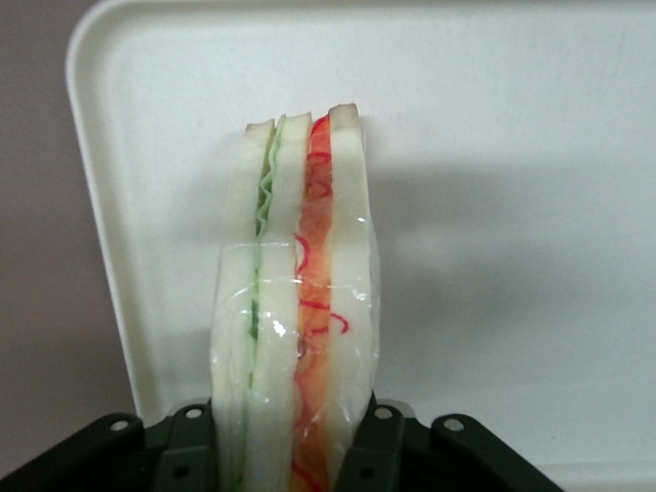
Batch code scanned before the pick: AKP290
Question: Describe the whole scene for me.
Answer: A black two-finger gripper at the bottom of the frame has a plastic-wrapped sandwich between its fingers, with green and orange-red fillings showing between white bread slices. Behind it is a plain white tray with a rounded corner and nothing else on it. A dull brownish surface shows along the left side.

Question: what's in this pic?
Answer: A wrapped sandwich between two black gripper fingers, with a white tray behind it.

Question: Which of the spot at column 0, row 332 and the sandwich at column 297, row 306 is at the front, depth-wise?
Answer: The sandwich at column 297, row 306

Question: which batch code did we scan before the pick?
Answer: The batch code was AKP290.

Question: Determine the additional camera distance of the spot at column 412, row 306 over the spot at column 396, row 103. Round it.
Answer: 1 in

